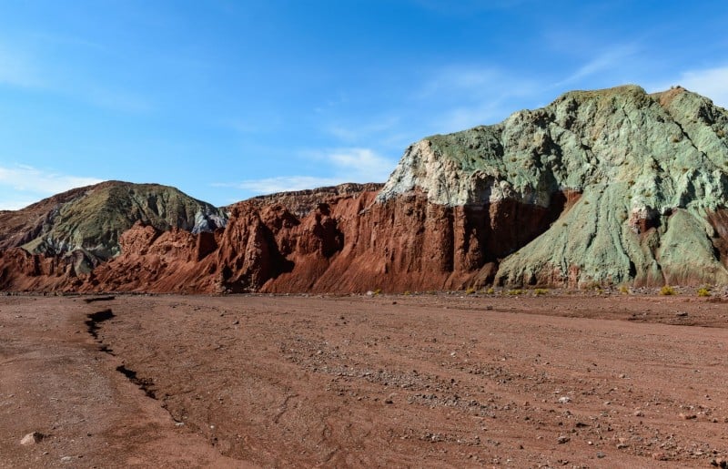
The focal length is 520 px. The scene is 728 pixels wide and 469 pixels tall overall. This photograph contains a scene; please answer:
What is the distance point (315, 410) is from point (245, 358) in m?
5.90

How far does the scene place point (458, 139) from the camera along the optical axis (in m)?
56.5

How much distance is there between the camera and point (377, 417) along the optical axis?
952 centimetres

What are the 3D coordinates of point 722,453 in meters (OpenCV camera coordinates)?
(5.16, 3.15, 7.50)

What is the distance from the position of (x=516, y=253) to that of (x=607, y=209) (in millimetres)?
8777

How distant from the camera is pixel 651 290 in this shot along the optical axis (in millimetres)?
36812

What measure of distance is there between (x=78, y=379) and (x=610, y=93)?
5696cm

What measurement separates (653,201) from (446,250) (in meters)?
18.5

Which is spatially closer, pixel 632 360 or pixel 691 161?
pixel 632 360

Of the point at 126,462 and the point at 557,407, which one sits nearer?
the point at 126,462

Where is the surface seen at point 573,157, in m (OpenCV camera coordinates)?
(21.19, -7.82, 52.56)

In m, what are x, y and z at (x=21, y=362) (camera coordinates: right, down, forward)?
(-9.33, 3.50, 14.17)

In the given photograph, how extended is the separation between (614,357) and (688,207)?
116 feet

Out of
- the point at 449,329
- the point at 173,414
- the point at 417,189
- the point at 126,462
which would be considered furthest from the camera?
the point at 417,189

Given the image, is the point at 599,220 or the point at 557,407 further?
the point at 599,220

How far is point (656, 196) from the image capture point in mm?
44344

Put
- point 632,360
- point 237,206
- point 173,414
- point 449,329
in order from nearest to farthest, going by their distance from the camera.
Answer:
point 173,414, point 632,360, point 449,329, point 237,206

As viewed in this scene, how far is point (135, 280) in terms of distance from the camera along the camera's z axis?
253 ft

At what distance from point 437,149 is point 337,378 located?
149 feet

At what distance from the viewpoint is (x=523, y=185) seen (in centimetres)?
5106

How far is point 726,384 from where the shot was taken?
457 inches

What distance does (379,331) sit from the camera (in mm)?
20547

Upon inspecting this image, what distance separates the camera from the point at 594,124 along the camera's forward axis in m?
54.0
